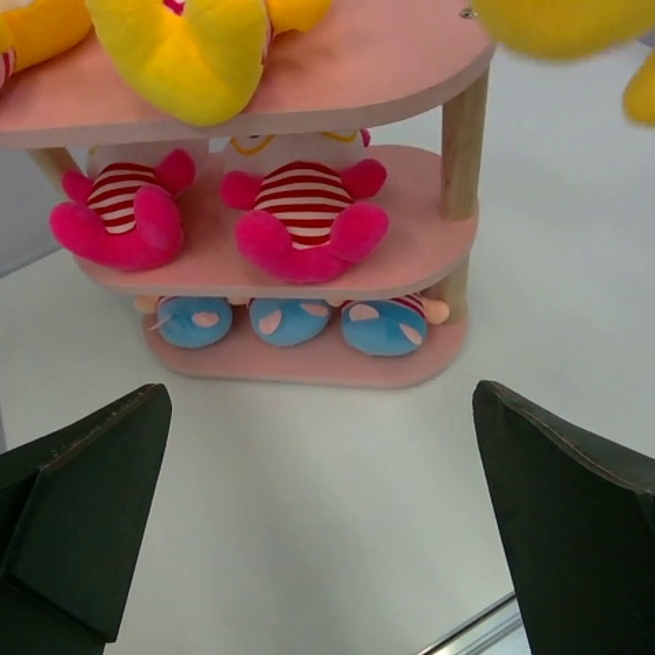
The remaining forward travel before the fingers are even with the blue toy at (283, 321) is 288 mm.
Measured against the claw, the blue toy at (283, 321) lies left.
In the left-right direction, the wooden post at (461, 112) is displaced from the claw by 98 mm to the right.
The approach-axis offset between the TCP and the wooden post at (461, 112) is 271 mm.
The distance separating the edge pink toy at (310, 225) from the fingertips is 274 mm.
